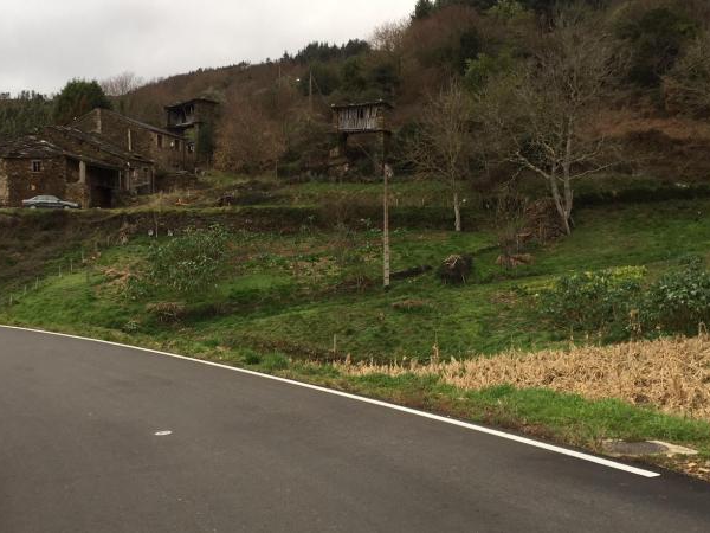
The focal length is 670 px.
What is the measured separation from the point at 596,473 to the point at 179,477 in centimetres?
437

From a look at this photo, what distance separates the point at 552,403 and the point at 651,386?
256 centimetres

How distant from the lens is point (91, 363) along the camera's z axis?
51.3 feet

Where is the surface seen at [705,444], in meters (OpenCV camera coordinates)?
(3.94, 2.01, 7.86)

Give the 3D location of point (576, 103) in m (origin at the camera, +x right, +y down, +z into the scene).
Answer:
(12.06, -8.88, 37.55)

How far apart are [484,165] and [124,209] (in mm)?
23897

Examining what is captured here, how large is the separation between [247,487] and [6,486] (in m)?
2.81

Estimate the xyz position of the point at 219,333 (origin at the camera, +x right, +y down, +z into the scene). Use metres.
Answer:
(-5.34, 2.63, 26.13)

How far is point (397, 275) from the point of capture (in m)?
32.6

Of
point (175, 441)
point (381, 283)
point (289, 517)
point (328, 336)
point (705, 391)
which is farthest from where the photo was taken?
point (381, 283)

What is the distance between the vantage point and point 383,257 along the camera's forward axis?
32737 millimetres

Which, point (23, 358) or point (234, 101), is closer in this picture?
point (23, 358)

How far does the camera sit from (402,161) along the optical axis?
48162mm

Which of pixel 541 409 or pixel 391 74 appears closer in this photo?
pixel 541 409

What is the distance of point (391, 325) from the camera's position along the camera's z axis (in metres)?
25.2

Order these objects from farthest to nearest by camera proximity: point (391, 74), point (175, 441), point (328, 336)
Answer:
point (391, 74), point (328, 336), point (175, 441)

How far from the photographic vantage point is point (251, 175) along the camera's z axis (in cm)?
5851

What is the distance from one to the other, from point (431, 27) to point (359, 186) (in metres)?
29.8

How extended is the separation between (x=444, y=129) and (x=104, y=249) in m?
22.0

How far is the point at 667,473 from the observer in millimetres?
7000

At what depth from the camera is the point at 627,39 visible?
49785 mm

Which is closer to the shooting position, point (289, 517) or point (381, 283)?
point (289, 517)

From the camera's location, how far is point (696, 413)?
9.90 m
